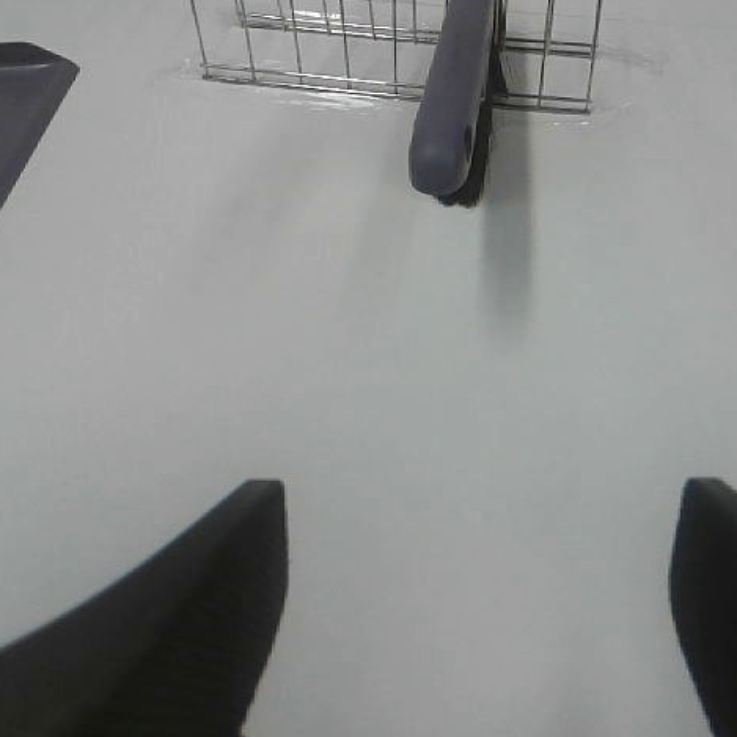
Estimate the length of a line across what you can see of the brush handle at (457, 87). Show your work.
Actual size ≈ 2.7 cm
Opposite edges: (426, 81), (481, 92)
Size in the image = √((481 − 426)² + (92 − 81)²) = 56 px
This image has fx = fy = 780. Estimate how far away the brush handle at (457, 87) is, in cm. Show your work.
Depth = focal length × actual size / size in the image = 780 × 2.7 / 56 = 37.6 cm
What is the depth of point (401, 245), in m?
0.497
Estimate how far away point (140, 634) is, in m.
0.075
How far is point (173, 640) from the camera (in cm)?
7.8
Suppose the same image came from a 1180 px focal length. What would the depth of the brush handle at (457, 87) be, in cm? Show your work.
Depth = focal length × actual size / size in the image = 1180 × 2.7 / 56 = 56.9 cm
